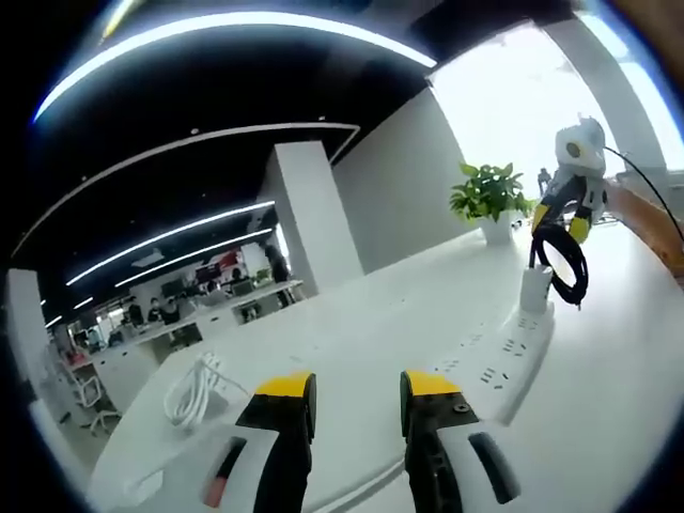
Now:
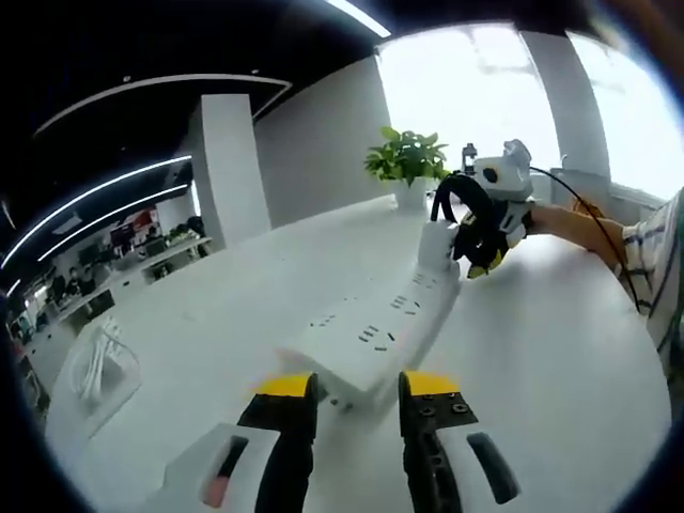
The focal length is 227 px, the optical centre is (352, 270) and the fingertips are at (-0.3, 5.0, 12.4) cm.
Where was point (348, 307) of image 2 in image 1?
[467, 352]
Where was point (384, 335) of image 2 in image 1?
[500, 375]
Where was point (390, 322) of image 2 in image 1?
[504, 364]
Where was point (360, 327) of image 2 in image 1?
[480, 370]
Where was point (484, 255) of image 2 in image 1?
[577, 295]
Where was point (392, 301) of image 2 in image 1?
[504, 345]
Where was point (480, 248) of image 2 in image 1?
[573, 289]
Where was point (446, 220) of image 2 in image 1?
[541, 265]
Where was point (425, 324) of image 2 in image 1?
[530, 363]
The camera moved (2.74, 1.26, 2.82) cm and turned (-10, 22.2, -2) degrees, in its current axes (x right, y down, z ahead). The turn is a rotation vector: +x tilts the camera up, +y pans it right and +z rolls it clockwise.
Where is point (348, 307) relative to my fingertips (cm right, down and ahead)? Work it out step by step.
Same point in image 1: (467, 352)
Lens distortion: too large to triangulate
Estimated depth ≈ 16.6 cm
Right of the camera = (x - centre x) × depth / focal length = (348 - 352) × 16.6 / 227 = -0.3 cm
Down from the camera = (y - centre y) × depth / focal length = (307 - 270) × 16.6 / 227 = 2.7 cm
Offset = (right, down, depth) - fingertips = (-0.3, 2.7, 16.6) - (-0.3, 5.0, 12.4) = (0.0, -2.3, 4.2) cm
Between the fingers? no
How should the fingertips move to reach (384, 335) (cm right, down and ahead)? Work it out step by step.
Same point in image 1: (500, 375)
Lens distortion: too large to triangulate
Estimated depth ≈ 13.9 cm
Right of the camera = (x - centre x) × depth / focal length = (384 - 352) × 13.9 / 227 = 2.0 cm
Down from the camera = (y - centre y) × depth / focal length = (335 - 270) × 13.9 / 227 = 4.0 cm
Offset = (right, down, depth) - fingertips = (2.0, 4.0, 13.9) - (-0.3, 5.0, 12.4) = (2.3, -1.0, 1.5) cm
Between the fingers? maybe
